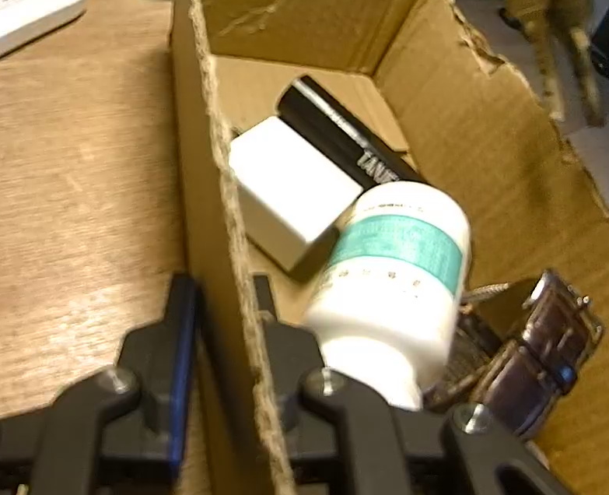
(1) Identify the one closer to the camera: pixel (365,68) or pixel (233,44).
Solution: Pixel (233,44).
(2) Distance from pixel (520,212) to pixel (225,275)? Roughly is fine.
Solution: 125 mm.
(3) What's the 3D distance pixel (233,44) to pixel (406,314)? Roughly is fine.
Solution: 152 mm.
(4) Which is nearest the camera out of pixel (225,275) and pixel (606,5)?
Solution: Pixel (225,275).
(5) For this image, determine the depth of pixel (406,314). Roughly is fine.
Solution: 114 mm.
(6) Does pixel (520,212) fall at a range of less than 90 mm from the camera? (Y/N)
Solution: N.
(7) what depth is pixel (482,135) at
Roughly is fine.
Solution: 182 mm.
